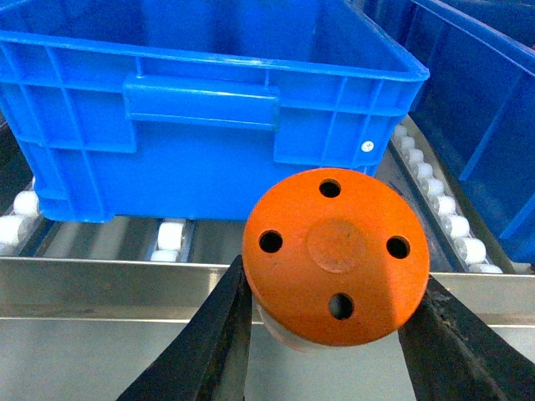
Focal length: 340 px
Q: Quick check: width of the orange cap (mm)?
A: 41 millimeters
